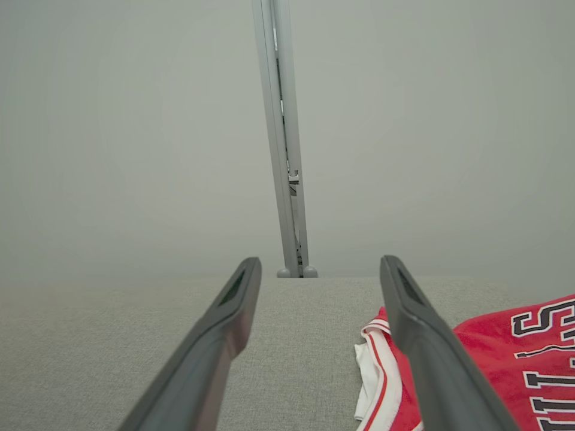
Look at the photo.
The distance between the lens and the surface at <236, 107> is 68.6 centimetres.
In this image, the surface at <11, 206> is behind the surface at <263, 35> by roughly 23.5 centimetres.
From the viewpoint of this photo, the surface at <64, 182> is 81.4 centimetres away.
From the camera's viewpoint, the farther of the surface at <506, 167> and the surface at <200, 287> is the surface at <506, 167>.
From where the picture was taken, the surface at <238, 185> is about 75.0 centimetres away.
